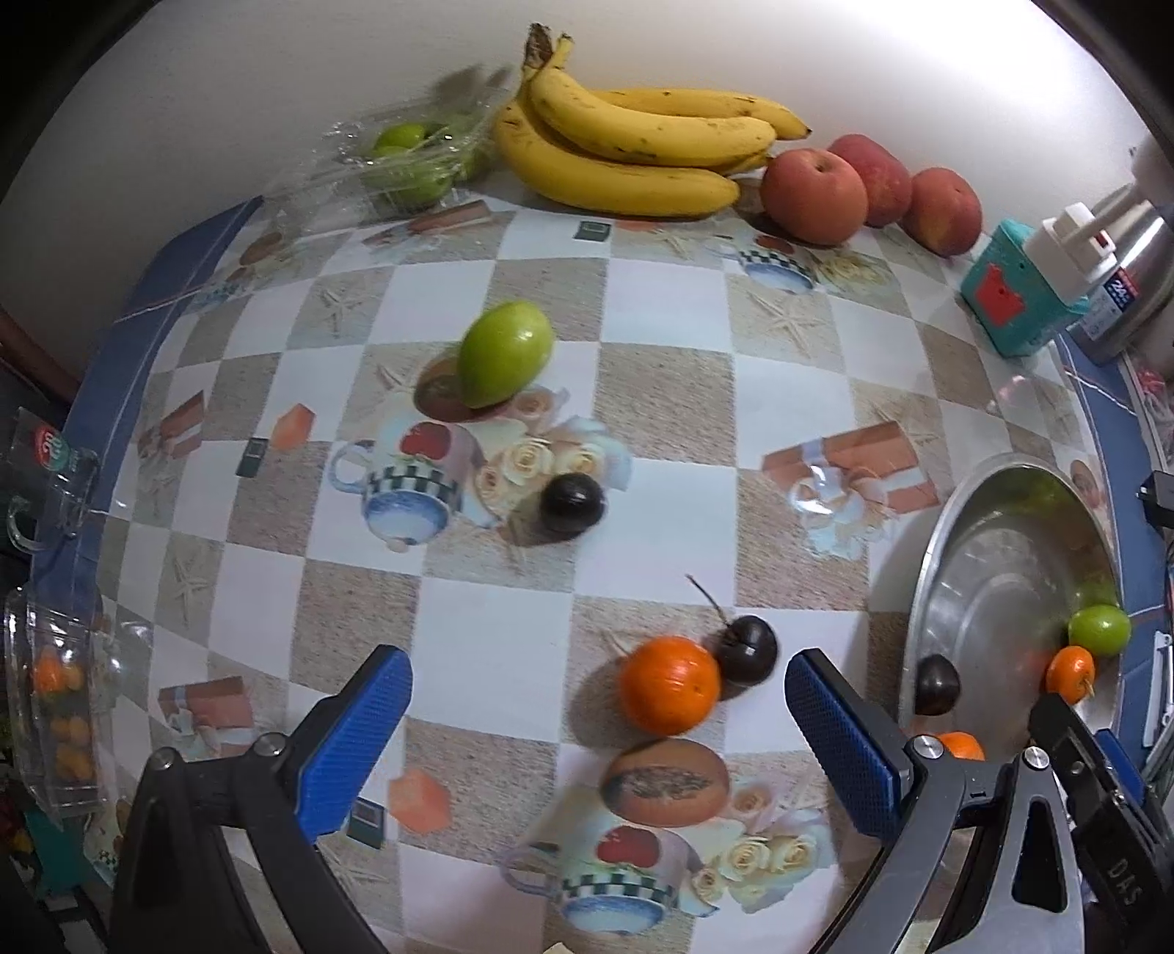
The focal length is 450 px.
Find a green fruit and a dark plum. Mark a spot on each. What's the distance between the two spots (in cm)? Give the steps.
Green fruit: at (507, 354), depth ≈ 18.0 cm
Dark plum: at (573, 501), depth ≈ 17.1 cm
Offset across the image ≈ 6.9 cm
Depth offset = 18.0 − 17.1 = 0.9 cm
Straight-line distance = √(offset across the image² + depth offset²) = √(6.9² + 0.9²) = 7.0 cm
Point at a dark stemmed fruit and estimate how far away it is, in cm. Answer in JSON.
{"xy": [745, 649], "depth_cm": 15.5}
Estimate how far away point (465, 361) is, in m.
0.183
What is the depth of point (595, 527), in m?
0.190
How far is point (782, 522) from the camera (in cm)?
18.8
